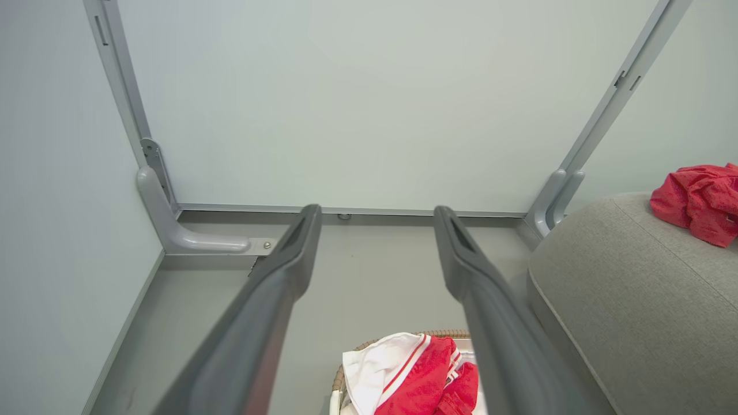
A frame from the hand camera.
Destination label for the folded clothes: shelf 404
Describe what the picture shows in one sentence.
Two grey gripper fingers reach over a grey floor towards a container of red and white fabric, with pale panels behind and a crumpled red cloth on a grey upholstered surface to the right.
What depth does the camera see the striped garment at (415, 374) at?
39.6 centimeters
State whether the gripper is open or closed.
It is open.
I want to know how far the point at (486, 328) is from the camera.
6.6 centimeters
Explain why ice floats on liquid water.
Ice floats because it is less dense than liquid water.
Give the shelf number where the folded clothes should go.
Shelf 404
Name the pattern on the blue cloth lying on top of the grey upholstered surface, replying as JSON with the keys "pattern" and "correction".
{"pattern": null, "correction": "The cloth on the grey upholstered surface is red, not blue, and no pattern is visible on it."}
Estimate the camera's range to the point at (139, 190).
44.2 centimeters
